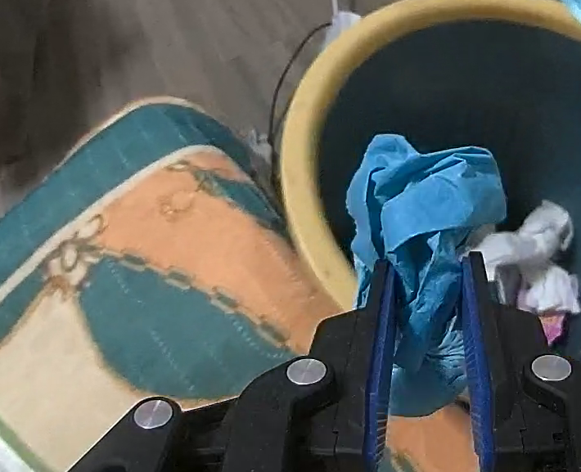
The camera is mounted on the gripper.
Between point x=502, y=88 and point x=561, y=11, which is nearer the lens?
point x=561, y=11
Between point x=313, y=465 and point x=254, y=213, which is nearer the lens?
point x=313, y=465
Between point x=273, y=342 and point x=511, y=75, which is nearer the lens?
point x=273, y=342
quick q: point x=571, y=165 under 50 centimetres from the cam?
yes
I'd like to know the distance between point x=313, y=465 and point x=571, y=165. Round it. Spell it out.
thirty-six centimetres
Tell me the distance between point x=502, y=88 and point x=273, y=342. Round it. Spell it out.
twenty-four centimetres
